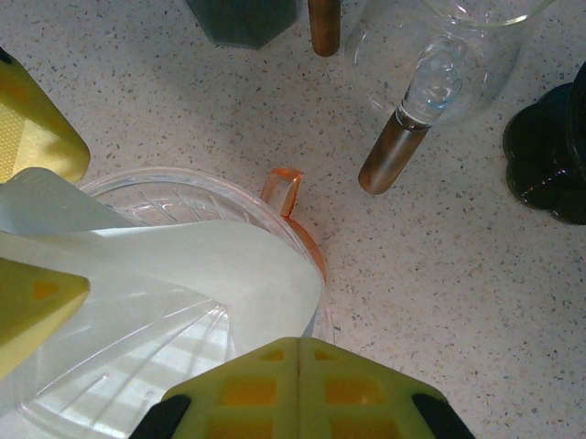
(1) Point to a wooden handle.
Solution: x=390, y=155
